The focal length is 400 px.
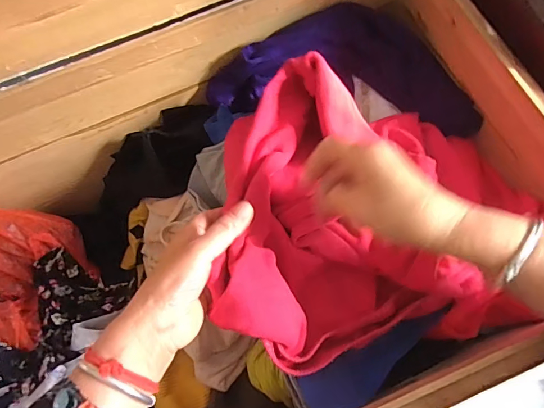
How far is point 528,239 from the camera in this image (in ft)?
0.87

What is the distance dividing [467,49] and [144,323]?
435 millimetres

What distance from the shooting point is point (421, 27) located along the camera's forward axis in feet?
1.72

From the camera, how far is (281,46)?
0.49 metres

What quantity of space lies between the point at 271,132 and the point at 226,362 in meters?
0.28

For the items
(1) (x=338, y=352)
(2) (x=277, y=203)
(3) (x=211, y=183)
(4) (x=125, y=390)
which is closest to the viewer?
(4) (x=125, y=390)

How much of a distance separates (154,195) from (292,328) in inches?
13.18

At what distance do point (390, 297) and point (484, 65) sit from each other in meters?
0.27

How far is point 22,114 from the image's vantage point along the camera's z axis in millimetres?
462

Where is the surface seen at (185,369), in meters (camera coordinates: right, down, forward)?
(-0.106, 0.201, 0.484)

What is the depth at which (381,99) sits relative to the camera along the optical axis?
1.716ft

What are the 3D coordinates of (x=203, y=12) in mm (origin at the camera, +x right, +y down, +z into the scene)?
(-80, -224, 466)

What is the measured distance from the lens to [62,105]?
1.559 feet

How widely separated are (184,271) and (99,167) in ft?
1.28

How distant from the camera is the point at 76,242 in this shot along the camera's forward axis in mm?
607

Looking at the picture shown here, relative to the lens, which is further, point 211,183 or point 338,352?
point 211,183

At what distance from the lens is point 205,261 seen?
1.022ft

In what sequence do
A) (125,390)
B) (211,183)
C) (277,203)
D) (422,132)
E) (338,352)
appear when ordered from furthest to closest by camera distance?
(211,183) > (422,132) > (277,203) > (338,352) > (125,390)

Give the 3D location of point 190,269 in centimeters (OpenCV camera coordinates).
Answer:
(-6.3, 5.0, 30.5)

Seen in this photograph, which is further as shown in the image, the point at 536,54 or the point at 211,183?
the point at 211,183

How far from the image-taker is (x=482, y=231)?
10.73 inches

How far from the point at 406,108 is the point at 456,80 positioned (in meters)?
0.07

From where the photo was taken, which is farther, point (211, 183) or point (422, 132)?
point (211, 183)
